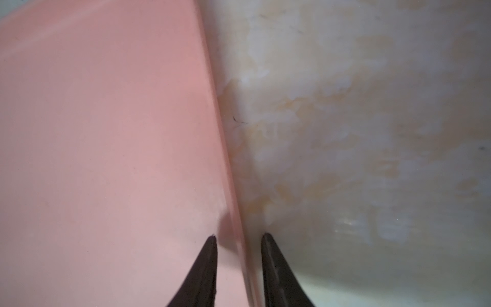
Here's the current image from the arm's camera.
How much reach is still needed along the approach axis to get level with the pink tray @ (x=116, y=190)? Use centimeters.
2.7 cm.
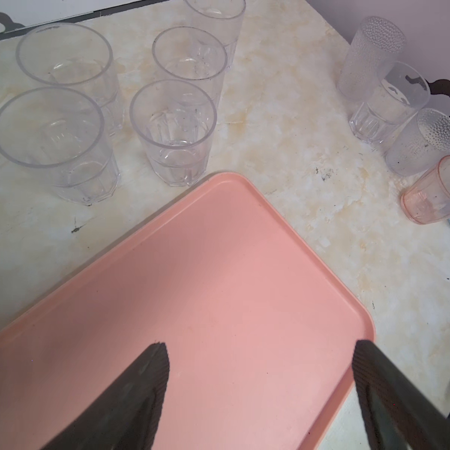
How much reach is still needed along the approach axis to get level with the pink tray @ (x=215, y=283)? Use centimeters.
16.0 cm.
